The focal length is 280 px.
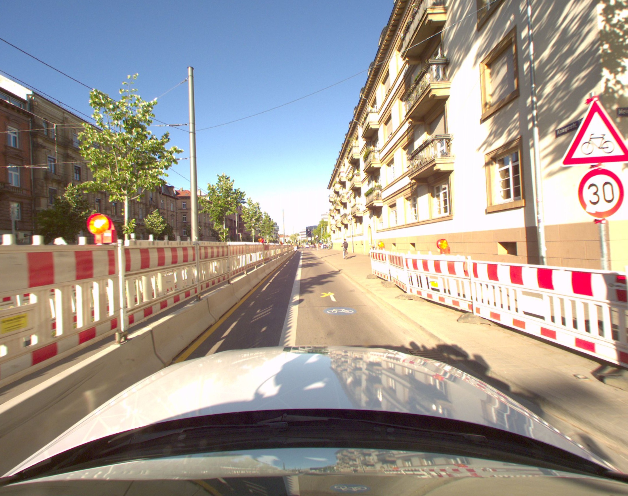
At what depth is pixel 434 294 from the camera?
6164 millimetres

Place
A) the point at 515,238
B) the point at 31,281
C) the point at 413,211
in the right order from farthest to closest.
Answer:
the point at 413,211, the point at 515,238, the point at 31,281

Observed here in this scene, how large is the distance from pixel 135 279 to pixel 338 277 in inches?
358

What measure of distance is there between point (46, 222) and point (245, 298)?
29.7 meters

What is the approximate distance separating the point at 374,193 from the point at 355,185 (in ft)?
18.5

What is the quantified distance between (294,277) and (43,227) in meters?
34.1

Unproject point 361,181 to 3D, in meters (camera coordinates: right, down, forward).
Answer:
(5.11, -7.15, 30.21)

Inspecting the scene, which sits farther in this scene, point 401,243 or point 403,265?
point 401,243

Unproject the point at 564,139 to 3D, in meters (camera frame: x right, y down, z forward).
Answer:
(3.04, -1.30, 3.47)

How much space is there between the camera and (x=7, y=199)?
84.2ft

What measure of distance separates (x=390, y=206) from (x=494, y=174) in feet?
38.3

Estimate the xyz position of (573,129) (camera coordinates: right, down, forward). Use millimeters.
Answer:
(3038, -1377, 3337)

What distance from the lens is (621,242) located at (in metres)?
6.09

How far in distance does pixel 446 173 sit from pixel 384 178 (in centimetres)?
977

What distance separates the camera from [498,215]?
9.35 m

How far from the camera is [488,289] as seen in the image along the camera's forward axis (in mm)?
7162

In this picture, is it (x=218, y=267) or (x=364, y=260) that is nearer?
(x=218, y=267)

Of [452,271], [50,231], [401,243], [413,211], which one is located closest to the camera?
[452,271]

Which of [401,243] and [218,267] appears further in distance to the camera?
[401,243]

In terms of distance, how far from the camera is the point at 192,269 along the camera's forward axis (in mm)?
4859

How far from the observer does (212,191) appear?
1730 cm

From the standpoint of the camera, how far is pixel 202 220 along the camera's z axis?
76779 millimetres

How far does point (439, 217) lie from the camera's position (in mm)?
13267
